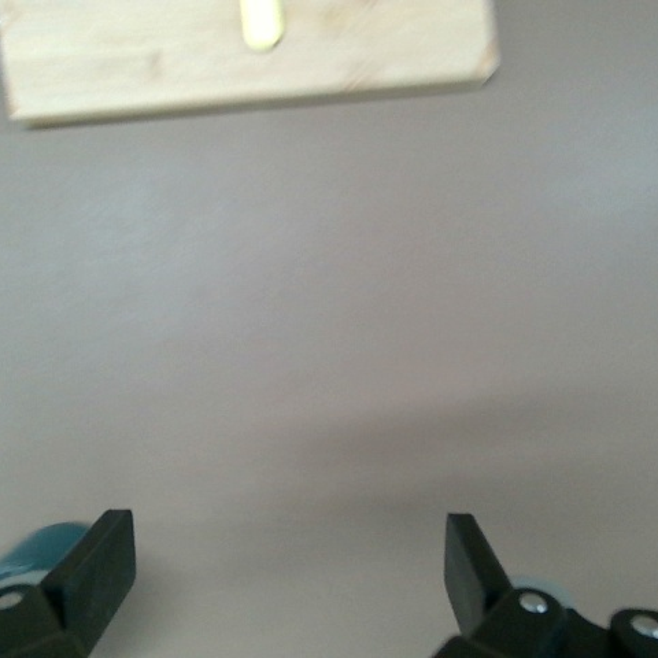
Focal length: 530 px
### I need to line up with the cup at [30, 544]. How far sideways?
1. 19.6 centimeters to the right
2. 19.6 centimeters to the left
2

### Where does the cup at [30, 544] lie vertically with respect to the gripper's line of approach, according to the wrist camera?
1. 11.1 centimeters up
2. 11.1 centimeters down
2

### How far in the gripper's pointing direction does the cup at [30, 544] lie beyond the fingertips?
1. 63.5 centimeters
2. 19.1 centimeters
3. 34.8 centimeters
2

